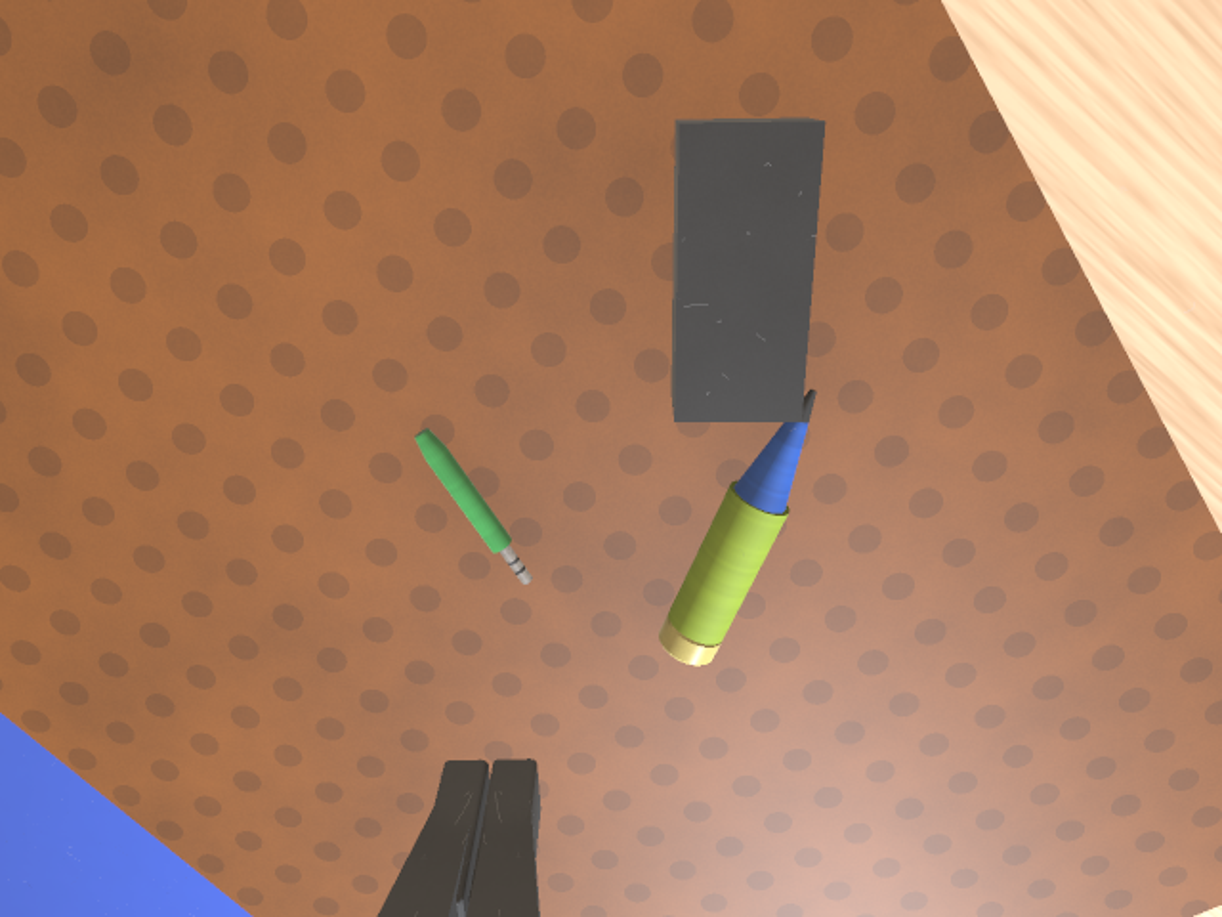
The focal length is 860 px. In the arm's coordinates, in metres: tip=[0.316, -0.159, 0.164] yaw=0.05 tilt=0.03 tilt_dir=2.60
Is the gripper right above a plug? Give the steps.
Plug: pixel (470, 499)
Where the gripper would land: (556, 479)
Offset right in the picture ~ -0.024 m
Offset up in the picture ~ -0.003 m
Picture right, in the arm's axes = (cos(yaw), sin(yaw)) = (cos(0.05), sin(0.05)) = (0.999, 0.050)
Picture up, in the arm's axes = (-sin(yaw), cos(yaw)) = (-0.050, 0.999)
Move = offset right * picture right + offset up * picture up = -0.024 * (0.999, 0.050) + (-0.003) * (-0.050, 0.999) = (-0.024, -0.004) m
New position = tip + move = (0.316, -0.159) + (-0.024, -0.004) = (0.292, -0.163) m
Length of the move = sqrt((-0.024)**2 + (-0.004)**2) = 0.024 m
Lined up (within 0.02 m)? 0.024 >= 0.02, so no
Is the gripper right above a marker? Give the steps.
Marker: pixel (734, 547)
Where the gripper would land: (556, 479)
Offset right in the picture ~ 0.048 m
Offset up in the picture ~ -0.013 m
Picture right, in the arm's axes = (cos(yaw), sin(yaw)) = (cos(0.05), sin(0.05)) = (0.999, 0.050)
Picture up, in the arm's axes = (-sin(yaw), cos(yaw)) = (-0.050, 0.999)
Move = offset right * picture right + offset up * picture up = 0.048 * (0.999, 0.050) + (-0.013) * (-0.050, 0.999) = (0.049, -0.011) m
New position = tip + move = (0.316, -0.159) + (0.049, -0.011) = (0.365, -0.170) m
Length of the move = sqrt(0.049**2 + (-0.011)**2) = 0.050 m
Lined up (within 0.02 m)? 0.050 >= 0.02, so no
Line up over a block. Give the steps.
Block: pixel (743, 266)
Where the gripper would land: (556, 479)
Offset right in the picture ~ 0.048 m
Offset up in the picture ~ 0.063 m
Picture right, in the arm's axes = (cos(yaw), sin(yaw)) = (cos(0.05), sin(0.05)) = (0.999, 0.050)
Picture up, in the arm's axes = (-sin(yaw), cos(yaw)) = (-0.050, 0.999)
Move = offset right * picture right + offset up * picture up = 0.048 * (0.999, 0.050) + 0.063 * (-0.050, 0.999) = (0.045, 0.065) m
New position = tip + move = (0.316, -0.159) + (0.045, 0.065) = (0.361, -0.094) m
Length of the move = sqrt(0.045**2 + 0.065**2) = 0.079 m
Lined up already (within 0.02 m)? 0.079 >= 0.02, so no
